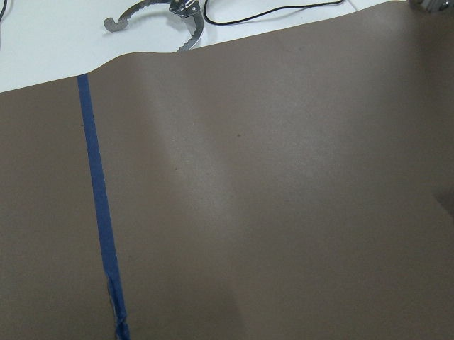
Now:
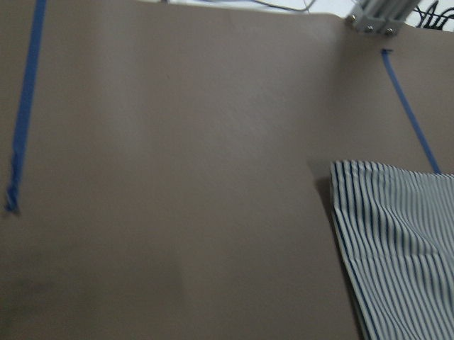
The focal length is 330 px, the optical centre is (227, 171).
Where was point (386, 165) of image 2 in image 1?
out of view
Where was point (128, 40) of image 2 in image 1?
[248, 176]
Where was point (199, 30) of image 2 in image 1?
[314, 126]
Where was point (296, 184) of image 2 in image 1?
out of view
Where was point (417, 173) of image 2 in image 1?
out of view
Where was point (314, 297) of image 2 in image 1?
out of view
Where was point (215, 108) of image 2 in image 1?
[380, 224]
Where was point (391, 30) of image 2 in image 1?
out of view
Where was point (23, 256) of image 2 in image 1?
out of view
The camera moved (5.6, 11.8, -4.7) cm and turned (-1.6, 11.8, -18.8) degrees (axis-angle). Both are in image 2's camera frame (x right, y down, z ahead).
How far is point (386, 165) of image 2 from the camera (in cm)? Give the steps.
Same point in image 1: out of view, so can't triangulate
Estimated depth ≈ 35.2 cm
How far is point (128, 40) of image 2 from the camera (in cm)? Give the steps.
Same point in image 1: (248, 176)
Lens distortion: small
Without the rotation = (248, 176) rotated by (1.6, -11.8, 18.8) degrees = (180, 162)
Disparity in y = 162 - 40 = 122 px
Pixels from centre = 162 - 171 = -9 px
Depth = (focal length × move down - pixels from centre × move ahead) / disparity = (330 × 11.8 - (-9) × (-4.7)) / 122 = (3894 - 42.3) / 122 = 3851.7 / 122 = 31.6 cm
